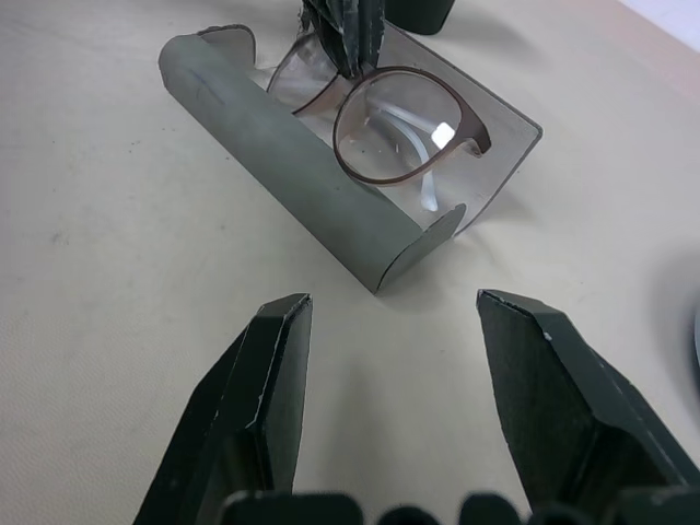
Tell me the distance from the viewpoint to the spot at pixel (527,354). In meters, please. ~0.074 meters.
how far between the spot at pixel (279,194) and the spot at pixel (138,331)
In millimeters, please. ~63 millimeters.
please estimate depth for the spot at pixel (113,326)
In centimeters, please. ~11.0 centimeters.
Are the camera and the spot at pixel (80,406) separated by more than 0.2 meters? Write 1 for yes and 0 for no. 0
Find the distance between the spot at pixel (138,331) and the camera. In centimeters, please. ~11.0 centimeters.
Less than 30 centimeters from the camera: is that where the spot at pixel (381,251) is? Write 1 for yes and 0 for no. 1
